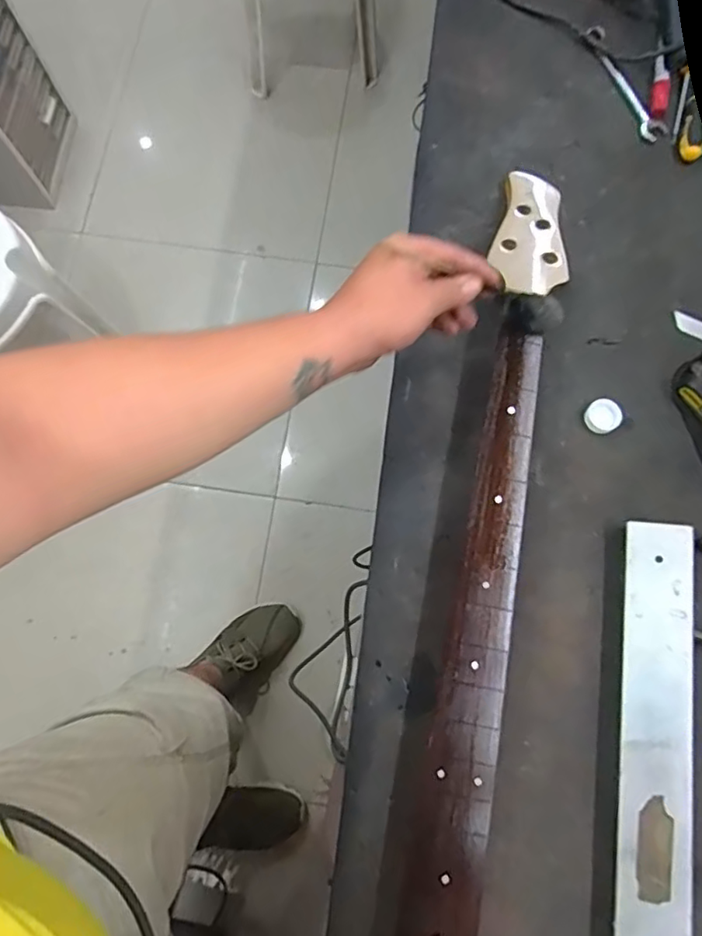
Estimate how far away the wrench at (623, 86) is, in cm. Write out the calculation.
Opposite edges: (587, 29), (657, 139)
Real size across the line of sight ≈ 14.6 cm
Size in pixels = sqrt((657 - 587)^2 + (139 - 29)^2) = 130 px
Focal length ≈ 580 px
Distance from the camera = focal length * real size / size in pixels = 580 * 14.6 / 130 = 65.1 cm
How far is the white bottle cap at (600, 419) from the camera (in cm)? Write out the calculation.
Opposite edges: (582, 416), (623, 416)
Real size across the line of sight ≈ 3.9 cm
Size in pixels = 623 - 582 = 41 px
Distance from the camera = focal length * real size / size in pixels = 580 * 3.9 / 41 = 55.2 cm
